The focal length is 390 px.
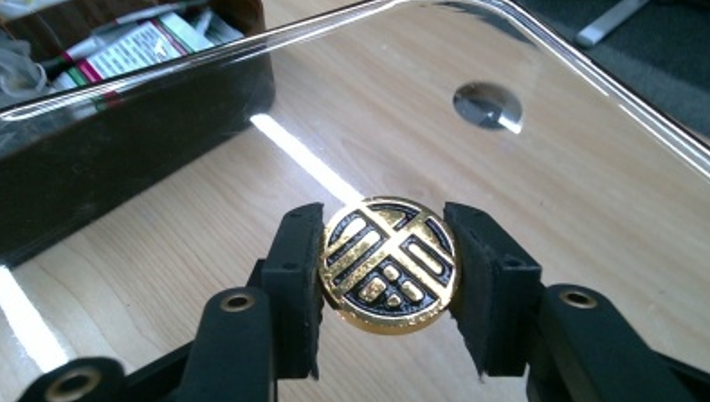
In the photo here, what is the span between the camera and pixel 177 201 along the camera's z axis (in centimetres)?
23.3

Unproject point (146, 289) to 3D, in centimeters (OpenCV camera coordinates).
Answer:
(-11.0, 4.7, 20.3)

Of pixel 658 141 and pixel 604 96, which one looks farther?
pixel 604 96

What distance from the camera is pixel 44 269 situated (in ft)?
0.679

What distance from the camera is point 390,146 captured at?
262 mm

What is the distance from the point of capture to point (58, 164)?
187mm

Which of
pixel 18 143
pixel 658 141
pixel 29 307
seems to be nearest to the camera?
pixel 18 143

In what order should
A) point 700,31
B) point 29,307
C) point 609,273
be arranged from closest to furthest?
point 29,307 < point 609,273 < point 700,31

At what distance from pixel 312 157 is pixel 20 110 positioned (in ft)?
0.504

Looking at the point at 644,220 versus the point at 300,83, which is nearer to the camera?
the point at 644,220

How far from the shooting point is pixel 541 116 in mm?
284

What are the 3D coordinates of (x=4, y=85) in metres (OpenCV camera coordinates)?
(-0.184, -0.061, 0.202)

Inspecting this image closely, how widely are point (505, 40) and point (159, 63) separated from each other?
26.9cm

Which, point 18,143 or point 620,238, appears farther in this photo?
point 620,238

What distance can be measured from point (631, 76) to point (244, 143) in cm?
146.5

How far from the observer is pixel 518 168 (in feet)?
0.840

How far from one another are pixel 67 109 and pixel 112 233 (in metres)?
0.071

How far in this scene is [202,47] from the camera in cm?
22.9

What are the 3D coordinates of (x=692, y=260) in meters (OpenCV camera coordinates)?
(0.193, 0.034, 0.225)

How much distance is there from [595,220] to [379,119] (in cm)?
15.0

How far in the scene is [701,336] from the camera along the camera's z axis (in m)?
0.201

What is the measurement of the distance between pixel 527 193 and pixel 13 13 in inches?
13.57

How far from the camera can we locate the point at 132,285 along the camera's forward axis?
20.4cm
